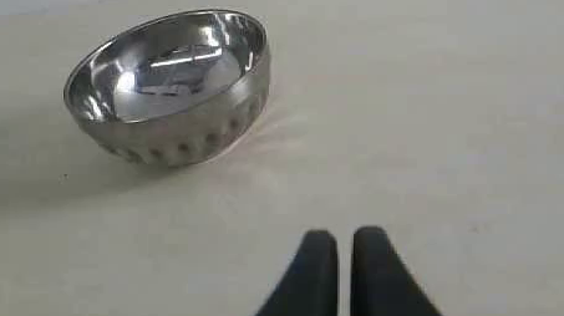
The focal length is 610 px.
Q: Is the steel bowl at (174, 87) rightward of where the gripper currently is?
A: no
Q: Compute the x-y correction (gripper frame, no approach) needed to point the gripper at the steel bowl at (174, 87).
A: left by 0.124 metres and down by 0.075 metres
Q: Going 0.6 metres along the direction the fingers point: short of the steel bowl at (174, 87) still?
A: no
